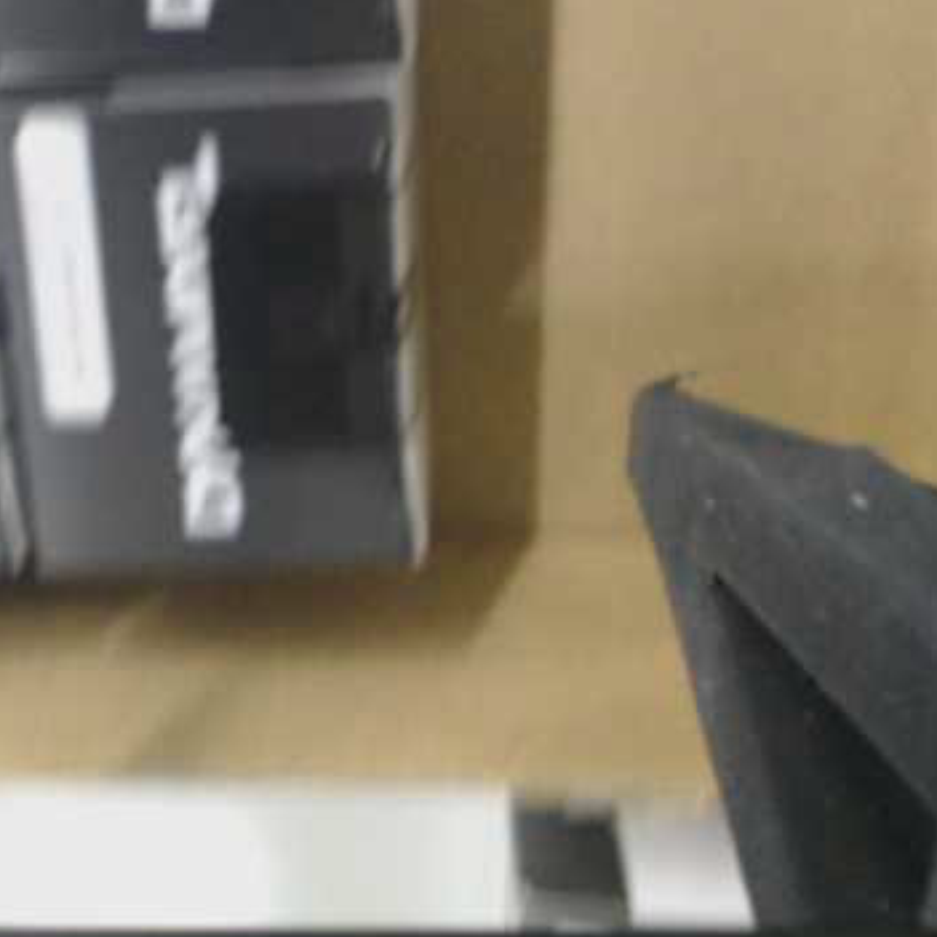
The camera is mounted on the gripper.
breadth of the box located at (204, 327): 2 inches
